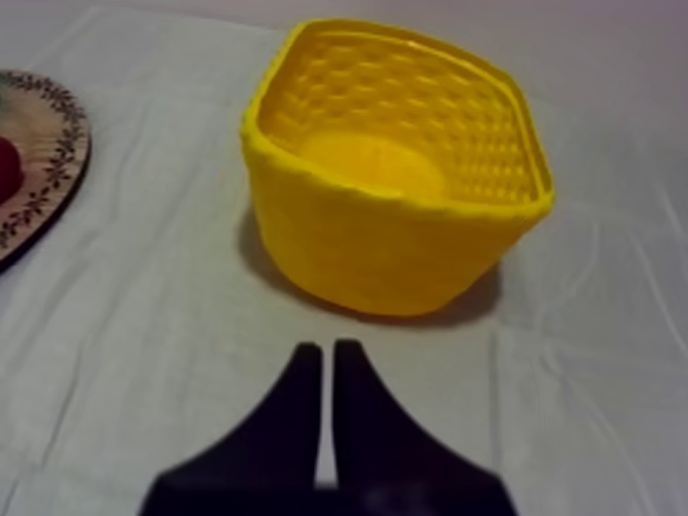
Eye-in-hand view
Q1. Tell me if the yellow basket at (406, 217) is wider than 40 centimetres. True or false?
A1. false

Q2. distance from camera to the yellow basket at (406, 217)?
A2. around 25.7 centimetres

